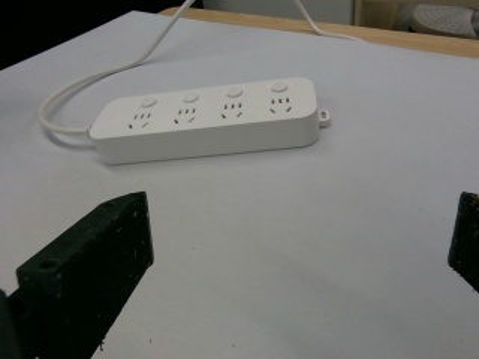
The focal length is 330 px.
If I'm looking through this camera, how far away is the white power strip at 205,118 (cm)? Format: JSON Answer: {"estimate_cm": 27.9}
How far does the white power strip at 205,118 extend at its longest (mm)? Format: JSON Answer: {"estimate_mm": 199}
